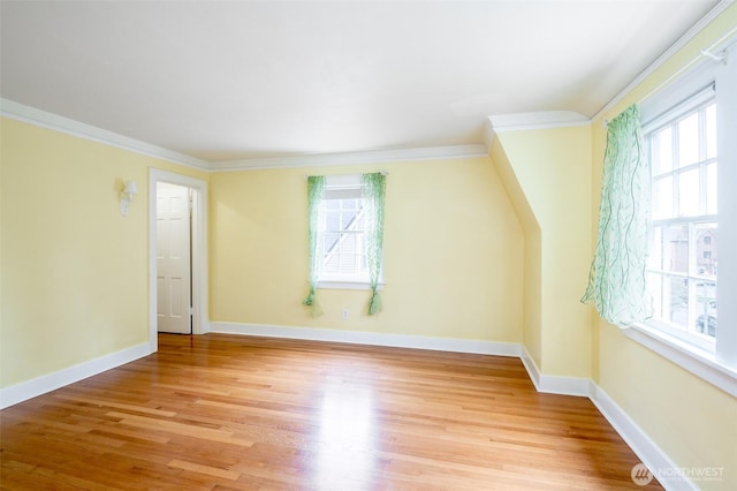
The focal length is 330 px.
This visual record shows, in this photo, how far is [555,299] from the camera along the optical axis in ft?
9.38

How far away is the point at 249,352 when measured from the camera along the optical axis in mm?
3908

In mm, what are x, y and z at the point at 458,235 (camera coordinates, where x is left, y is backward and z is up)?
(-1073, -3871, 116)

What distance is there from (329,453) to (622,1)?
2.83 m

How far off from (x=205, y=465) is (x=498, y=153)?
343 cm

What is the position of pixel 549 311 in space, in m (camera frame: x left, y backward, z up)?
(-1.60, -2.87, -0.58)

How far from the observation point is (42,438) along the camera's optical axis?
218 cm

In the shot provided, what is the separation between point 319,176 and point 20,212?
2782 mm

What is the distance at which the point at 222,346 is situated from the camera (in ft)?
13.5

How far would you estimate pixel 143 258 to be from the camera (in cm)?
375

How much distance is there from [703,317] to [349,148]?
3335 millimetres

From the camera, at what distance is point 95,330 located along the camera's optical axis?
3.25 metres

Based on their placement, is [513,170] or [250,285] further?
[250,285]

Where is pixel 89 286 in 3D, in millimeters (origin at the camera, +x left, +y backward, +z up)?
(2726, -3184, -399)

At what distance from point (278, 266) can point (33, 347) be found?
2.41 meters

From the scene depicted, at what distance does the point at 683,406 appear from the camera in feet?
5.44

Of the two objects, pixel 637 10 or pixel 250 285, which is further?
pixel 250 285

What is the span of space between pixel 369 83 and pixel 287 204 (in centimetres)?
250

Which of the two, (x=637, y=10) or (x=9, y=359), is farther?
(x=9, y=359)

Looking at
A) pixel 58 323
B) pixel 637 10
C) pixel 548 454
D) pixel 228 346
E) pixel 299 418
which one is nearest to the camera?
pixel 637 10

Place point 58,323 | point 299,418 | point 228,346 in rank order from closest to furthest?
point 299,418
point 58,323
point 228,346

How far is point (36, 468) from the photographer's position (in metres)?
1.91

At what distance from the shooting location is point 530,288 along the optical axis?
3.39m
